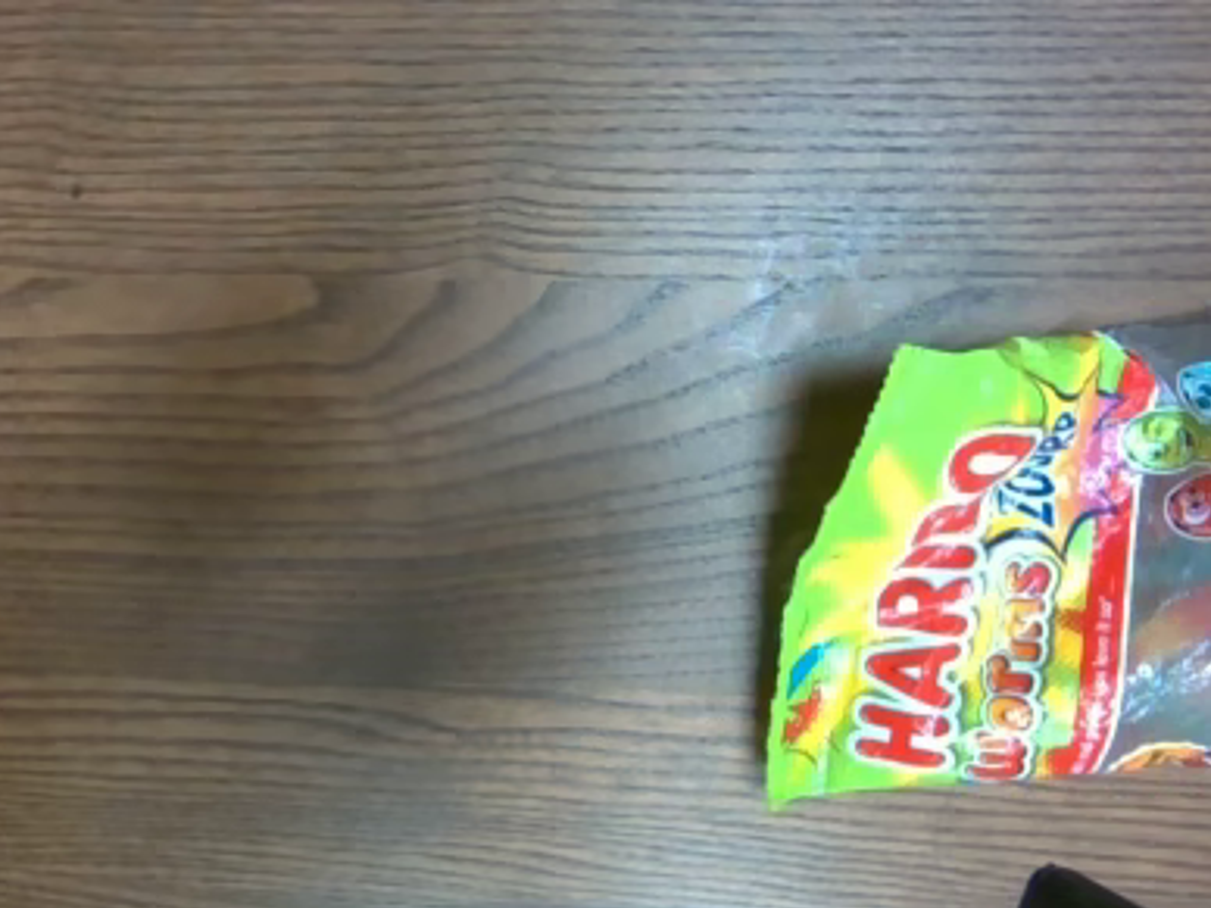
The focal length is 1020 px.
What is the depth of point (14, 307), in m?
0.299
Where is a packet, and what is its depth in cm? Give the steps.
Pixel: (1084, 572)
Edge pixels: (1095, 336), (1129, 766)
Size in the image = sqrt((1129 - 1095)^2 + (766 - 336)^2) = 431 px
Actual size ≈ 11.4 cm
Distance = focal length * actual size / size in the image = 1020 * 11.4 / 431 = 27.0 cm
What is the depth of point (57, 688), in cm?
32.3
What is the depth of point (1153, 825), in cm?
30.3
